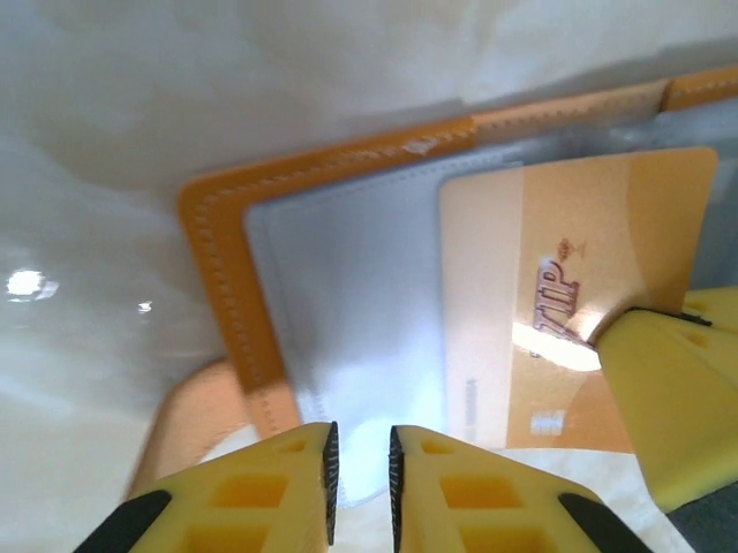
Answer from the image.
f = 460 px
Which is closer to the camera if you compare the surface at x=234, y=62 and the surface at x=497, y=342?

I'd say the surface at x=234, y=62.

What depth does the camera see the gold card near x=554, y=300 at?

Maybe 106 millimeters.

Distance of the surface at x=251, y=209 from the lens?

It's 83 millimeters away.

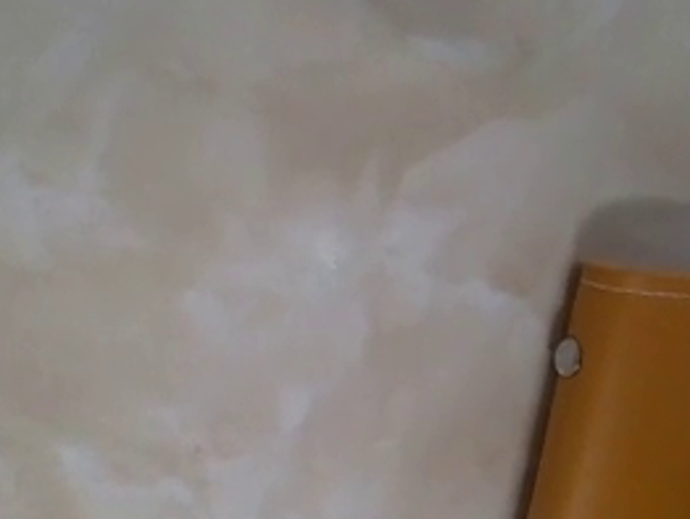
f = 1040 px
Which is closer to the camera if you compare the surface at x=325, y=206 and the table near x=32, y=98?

I'd say the table near x=32, y=98.

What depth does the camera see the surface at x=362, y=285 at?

Maybe 152 millimeters.

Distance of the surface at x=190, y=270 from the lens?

It's 136 millimeters away.

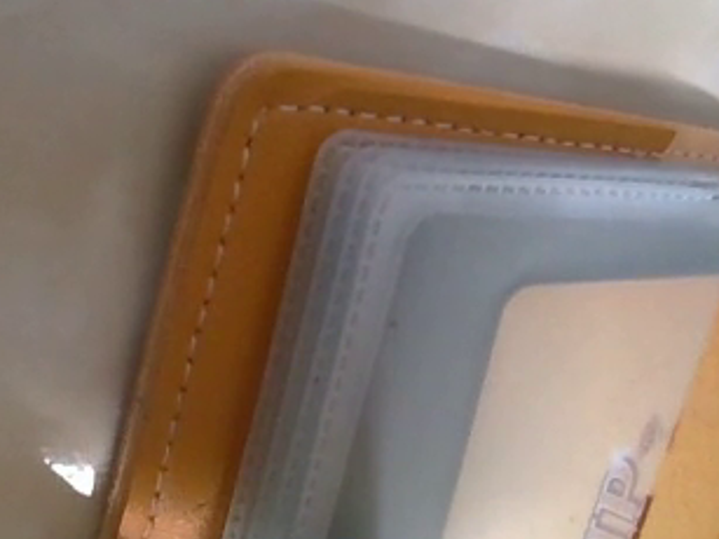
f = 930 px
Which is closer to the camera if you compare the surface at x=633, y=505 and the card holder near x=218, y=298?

I'd say the card holder near x=218, y=298.

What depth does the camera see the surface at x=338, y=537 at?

Maybe 88 millimeters.

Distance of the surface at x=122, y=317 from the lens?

It's 80 millimeters away.

